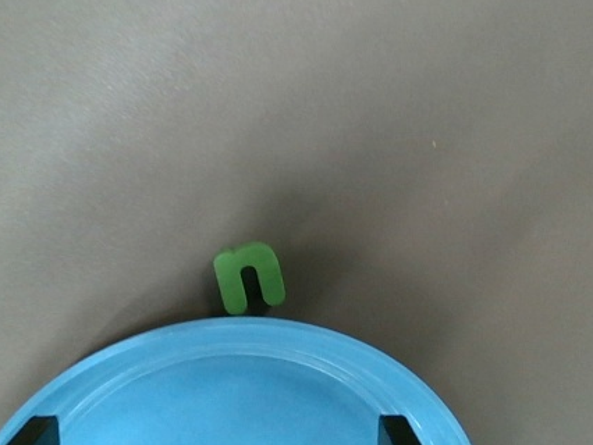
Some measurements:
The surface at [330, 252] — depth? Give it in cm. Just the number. 20.8
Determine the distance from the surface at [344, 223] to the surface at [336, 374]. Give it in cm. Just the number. 5.7
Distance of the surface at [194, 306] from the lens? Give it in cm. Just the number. 20.1
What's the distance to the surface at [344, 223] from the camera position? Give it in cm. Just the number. 20.7
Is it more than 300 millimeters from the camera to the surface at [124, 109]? No
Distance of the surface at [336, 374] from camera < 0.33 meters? Yes
